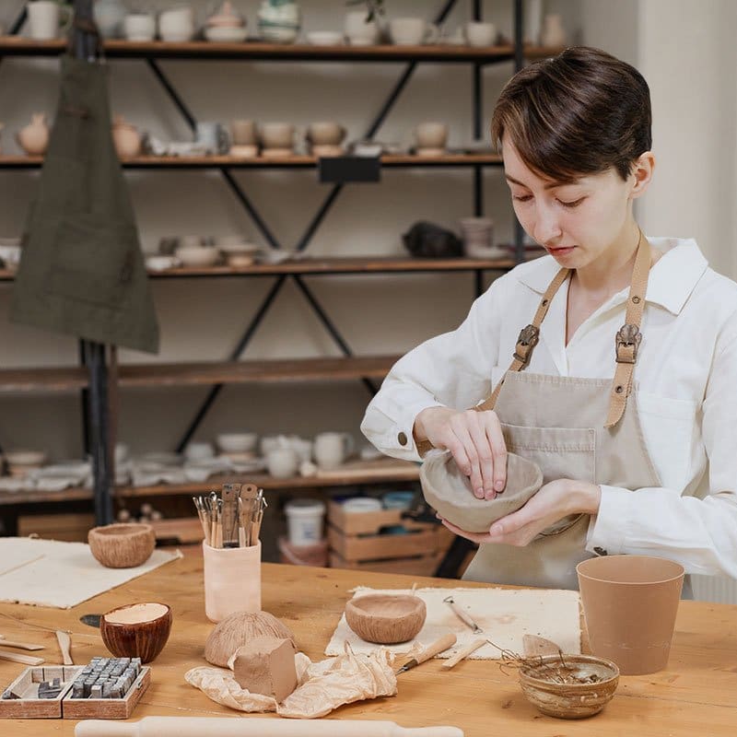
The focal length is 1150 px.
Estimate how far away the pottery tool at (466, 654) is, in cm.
148.9
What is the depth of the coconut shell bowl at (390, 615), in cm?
153.6
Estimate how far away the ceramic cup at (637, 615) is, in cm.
142.7
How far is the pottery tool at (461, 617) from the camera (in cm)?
163.3
